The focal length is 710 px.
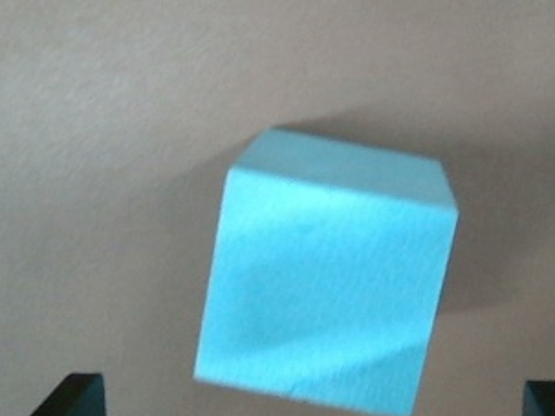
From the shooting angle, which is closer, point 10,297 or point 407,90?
point 407,90

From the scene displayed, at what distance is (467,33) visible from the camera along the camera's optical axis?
0.22 m

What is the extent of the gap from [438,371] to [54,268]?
141 mm

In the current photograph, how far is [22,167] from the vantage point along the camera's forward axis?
255 millimetres

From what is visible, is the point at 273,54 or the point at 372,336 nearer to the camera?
the point at 372,336

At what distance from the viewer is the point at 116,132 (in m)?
0.25

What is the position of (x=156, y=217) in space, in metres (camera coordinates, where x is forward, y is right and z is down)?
(0.253, -0.041, 0.003)

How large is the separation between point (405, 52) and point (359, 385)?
105 mm

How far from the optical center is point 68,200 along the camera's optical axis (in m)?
0.26

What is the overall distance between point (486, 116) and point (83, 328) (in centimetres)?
16.1

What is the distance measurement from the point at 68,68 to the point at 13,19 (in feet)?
0.08

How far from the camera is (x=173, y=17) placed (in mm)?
233

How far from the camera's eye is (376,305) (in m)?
0.18

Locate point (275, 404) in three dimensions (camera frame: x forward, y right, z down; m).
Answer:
(0.265, 0.000, 0.071)

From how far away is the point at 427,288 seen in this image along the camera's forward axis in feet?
0.60

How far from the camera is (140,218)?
25.4 centimetres

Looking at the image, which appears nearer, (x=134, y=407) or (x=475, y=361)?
(x=475, y=361)
